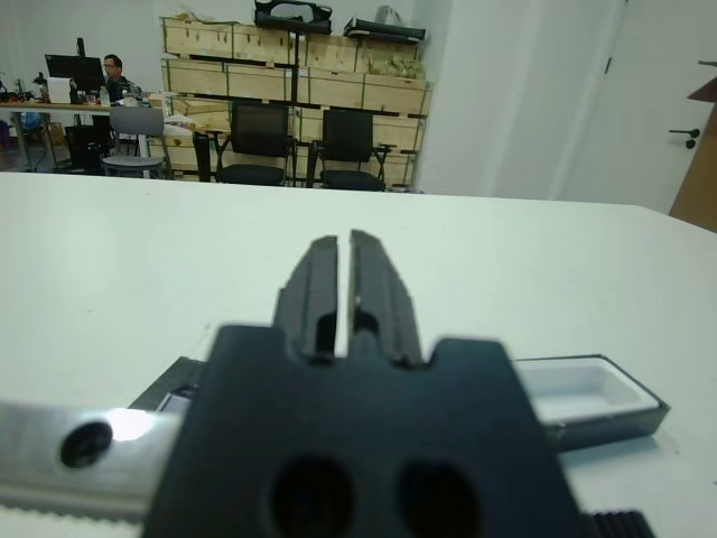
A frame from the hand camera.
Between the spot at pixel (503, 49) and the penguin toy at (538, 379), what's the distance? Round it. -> I can't spot any penguin toy.
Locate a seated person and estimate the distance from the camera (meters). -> (111, 68), 2.7 m
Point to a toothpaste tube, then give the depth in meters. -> No toothpaste tube in view, so I can't say.
